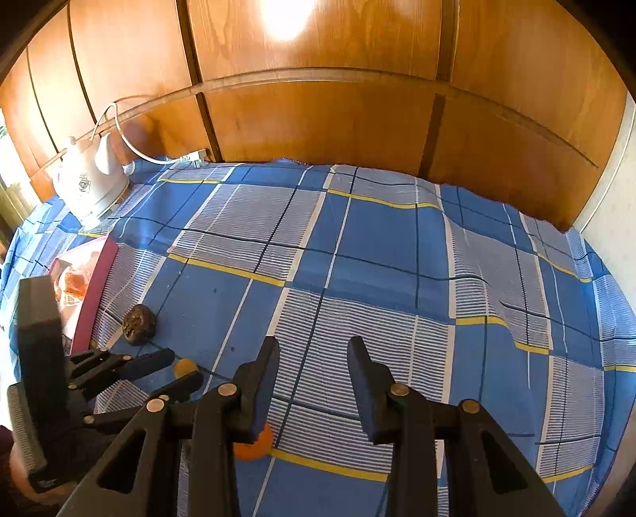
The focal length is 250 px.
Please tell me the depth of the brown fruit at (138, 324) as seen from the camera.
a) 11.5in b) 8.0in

b

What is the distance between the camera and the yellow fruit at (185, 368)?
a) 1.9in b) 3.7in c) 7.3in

c

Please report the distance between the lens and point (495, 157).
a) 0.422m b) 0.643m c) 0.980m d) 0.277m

d

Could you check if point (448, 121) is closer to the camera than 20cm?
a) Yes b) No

b

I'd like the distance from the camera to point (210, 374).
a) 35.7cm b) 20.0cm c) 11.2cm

b

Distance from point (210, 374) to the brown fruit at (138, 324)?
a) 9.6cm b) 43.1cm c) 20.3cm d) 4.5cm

a

